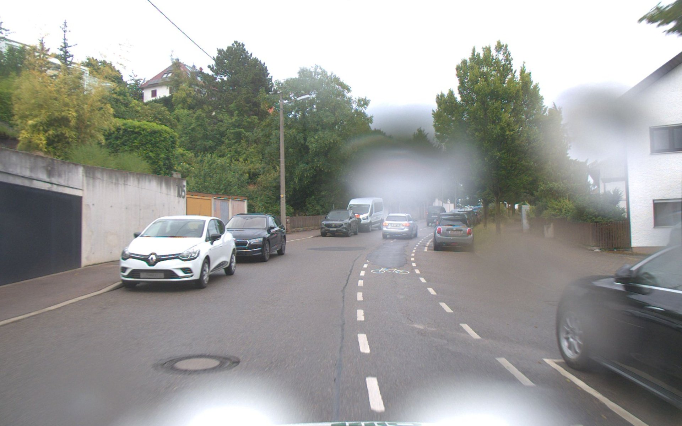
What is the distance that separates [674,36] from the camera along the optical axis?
4351mm

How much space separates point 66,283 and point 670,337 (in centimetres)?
1204

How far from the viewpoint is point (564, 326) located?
624 cm

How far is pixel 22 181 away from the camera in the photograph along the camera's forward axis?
1287 cm

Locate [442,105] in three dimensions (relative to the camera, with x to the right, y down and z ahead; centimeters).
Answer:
(438, -455, 2621)

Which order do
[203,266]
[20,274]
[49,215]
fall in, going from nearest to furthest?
1. [203,266]
2. [20,274]
3. [49,215]

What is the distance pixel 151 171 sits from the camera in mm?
22350

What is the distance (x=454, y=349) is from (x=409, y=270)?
9.97 metres

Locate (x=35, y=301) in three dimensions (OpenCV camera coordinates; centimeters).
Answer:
(-587, 165, 1083)

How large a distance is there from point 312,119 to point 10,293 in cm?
3769

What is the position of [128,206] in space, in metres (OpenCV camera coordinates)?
(-6.92, -0.09, 18.21)

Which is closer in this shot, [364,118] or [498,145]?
[498,145]

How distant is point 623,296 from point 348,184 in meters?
41.9

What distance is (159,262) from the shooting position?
1129 centimetres

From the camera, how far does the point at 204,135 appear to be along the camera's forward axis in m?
60.2

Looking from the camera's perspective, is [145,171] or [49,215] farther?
[145,171]

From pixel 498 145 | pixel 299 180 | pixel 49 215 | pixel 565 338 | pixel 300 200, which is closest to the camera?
pixel 565 338

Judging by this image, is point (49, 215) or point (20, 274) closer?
point (20, 274)

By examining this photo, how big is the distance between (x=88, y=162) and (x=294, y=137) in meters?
29.3

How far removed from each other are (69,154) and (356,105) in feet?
105

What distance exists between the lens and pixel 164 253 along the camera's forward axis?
11.4 metres

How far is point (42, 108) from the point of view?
18.1 m

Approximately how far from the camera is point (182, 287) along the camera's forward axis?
1161 cm
